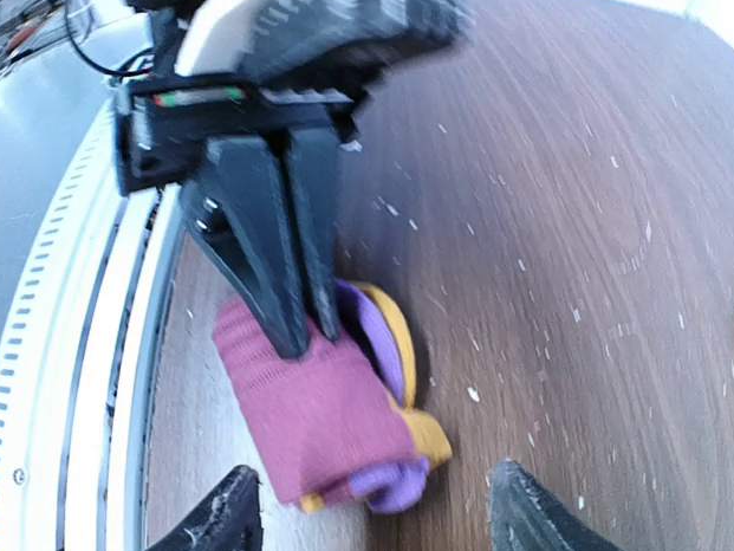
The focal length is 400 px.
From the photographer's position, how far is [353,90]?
5.96 inches

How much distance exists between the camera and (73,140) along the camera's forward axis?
29.5cm

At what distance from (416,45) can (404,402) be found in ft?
0.418

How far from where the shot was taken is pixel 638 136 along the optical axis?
0.827 ft

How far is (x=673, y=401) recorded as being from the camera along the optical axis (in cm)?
15.6

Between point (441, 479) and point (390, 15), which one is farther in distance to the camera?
point (441, 479)

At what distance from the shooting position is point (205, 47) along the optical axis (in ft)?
0.340

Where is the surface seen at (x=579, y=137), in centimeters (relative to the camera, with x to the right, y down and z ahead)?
(15.3, -9.9, 25.1)

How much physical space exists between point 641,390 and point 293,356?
0.165 m

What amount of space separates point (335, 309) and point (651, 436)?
162 millimetres

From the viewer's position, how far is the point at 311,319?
144 mm

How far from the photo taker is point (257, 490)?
0.095 meters

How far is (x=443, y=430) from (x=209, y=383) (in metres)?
0.111

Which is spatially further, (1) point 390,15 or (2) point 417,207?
(2) point 417,207

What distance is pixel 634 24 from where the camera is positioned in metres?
0.370

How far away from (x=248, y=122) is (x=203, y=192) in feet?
0.094

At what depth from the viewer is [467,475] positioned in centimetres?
15.2

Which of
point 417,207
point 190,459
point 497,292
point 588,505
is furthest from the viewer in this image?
point 417,207

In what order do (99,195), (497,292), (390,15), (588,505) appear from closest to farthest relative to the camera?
(390,15)
(588,505)
(497,292)
(99,195)

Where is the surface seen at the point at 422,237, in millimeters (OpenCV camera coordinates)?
(30, -21, 215)

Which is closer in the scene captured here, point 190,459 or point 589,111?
point 190,459

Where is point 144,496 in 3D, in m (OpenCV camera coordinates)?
(-0.105, 0.105, 0.151)

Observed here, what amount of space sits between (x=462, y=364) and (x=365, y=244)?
82mm
